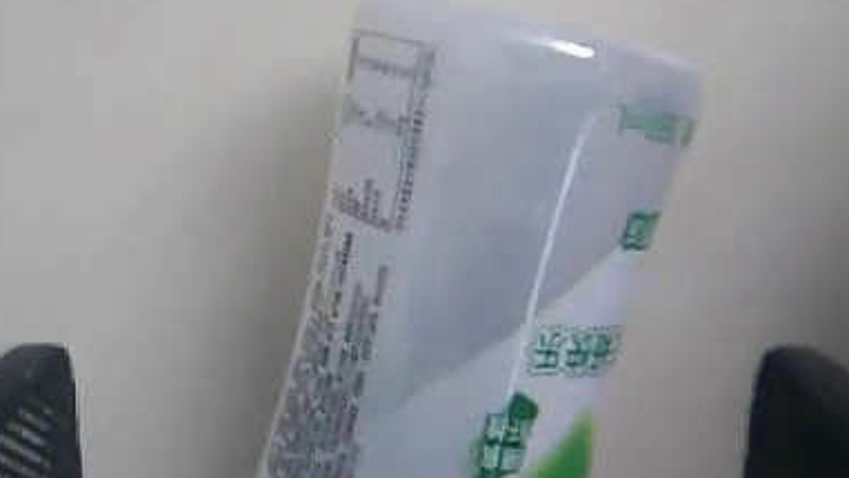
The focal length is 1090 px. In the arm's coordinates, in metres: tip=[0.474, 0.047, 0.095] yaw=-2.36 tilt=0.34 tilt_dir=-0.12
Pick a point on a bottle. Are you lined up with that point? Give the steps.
Bottle: pixel (458, 301)
Where the gripper would land: (484, 307)
Gap right in the picture ≈ -0.004 m
Gap up in the picture ≈ 0.001 m
Picture right, in the arm's axes = (cos(yaw), sin(yaw)) = (cos(-2.36), sin(-2.36)) = (-0.710, -0.704)
Picture up, in the arm's axes = (-sin(yaw), cos(yaw)) = (0.704, -0.710)
Move = gap right * picture right + gap up * picture up = -0.004 * (-0.710, -0.704) + 0.001 * (0.704, -0.710) = (0.004, 0.002) m
Goal = tip + move = (0.474, 0.047) + (0.004, 0.002) = (0.478, 0.049) m
Distance to move = sqrt(0.004^2 + 0.002^2) = 0.004 m
Lined up (within 0.02 m)? 0.004 < 0.02, so yes
